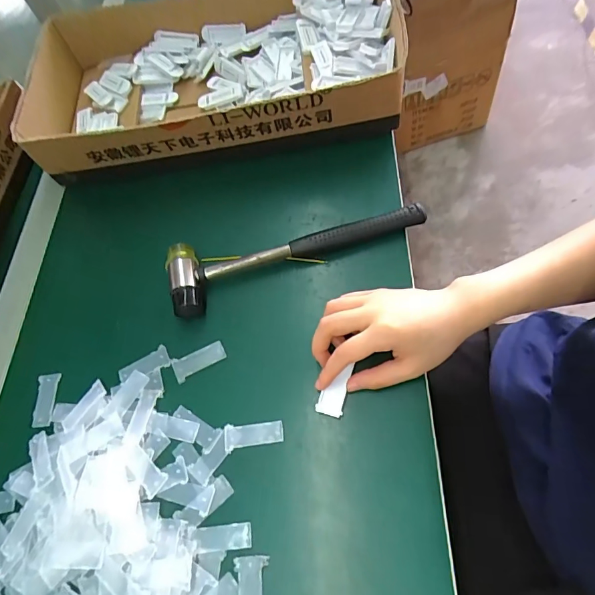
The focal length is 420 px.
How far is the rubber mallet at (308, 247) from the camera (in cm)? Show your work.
Endpoints: (165, 262), (426, 219)
Real size ≈ 25.5 cm
Size in pixels = √((426 - 165)² + (262 - 219)²) = 265 px
Depth = focal length × real size / size in pixels = 420 × 25.5 / 265 = 40.4 cm
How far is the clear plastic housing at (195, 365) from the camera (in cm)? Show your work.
Endpoints: (174, 373), (225, 351)
Real size ≈ 5.0 cm
Size in pixels = √((225 - 174)² + (373 - 351)²) = 56 px
Depth = focal length × real size / size in pixels = 420 × 5.0 / 56 = 37.5 cm
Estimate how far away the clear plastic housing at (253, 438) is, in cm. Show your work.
Endpoints: (224, 439), (283, 434)
Real size ≈ 4.9 cm
Size in pixels = √((283 - 224)² + (439 - 434)²) = 59 px
Depth = focal length × real size / size in pixels = 420 × 4.9 / 59 = 34.9 cm
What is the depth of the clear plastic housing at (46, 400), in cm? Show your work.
Endpoints: (50, 374), (38, 428)
Real size ≈ 5.1 cm
Size in pixels = √((50 - 38)² + (428 - 374)²) = 55 px
Depth = focal length × real size / size in pixels = 420 × 5.1 / 55 = 38.9 cm
